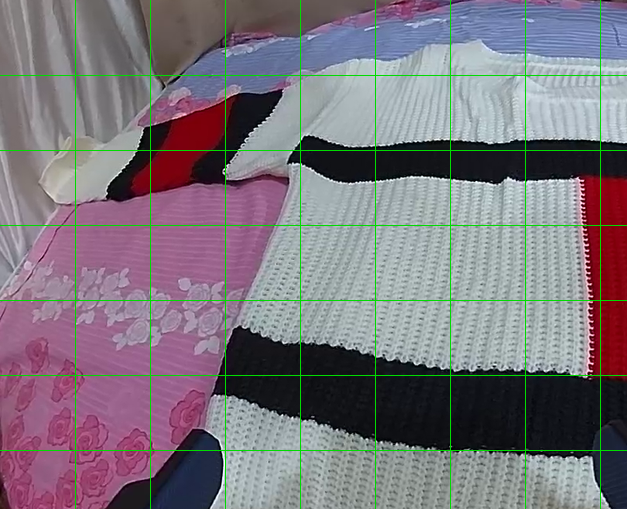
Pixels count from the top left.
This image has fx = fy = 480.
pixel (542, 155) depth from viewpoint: 331 mm
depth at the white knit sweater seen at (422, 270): 293 mm
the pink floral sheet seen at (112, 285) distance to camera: 404 mm
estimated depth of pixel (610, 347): 220 mm
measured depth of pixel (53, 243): 506 mm
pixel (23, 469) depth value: 301 mm
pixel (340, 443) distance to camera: 237 mm
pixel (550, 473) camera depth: 191 mm
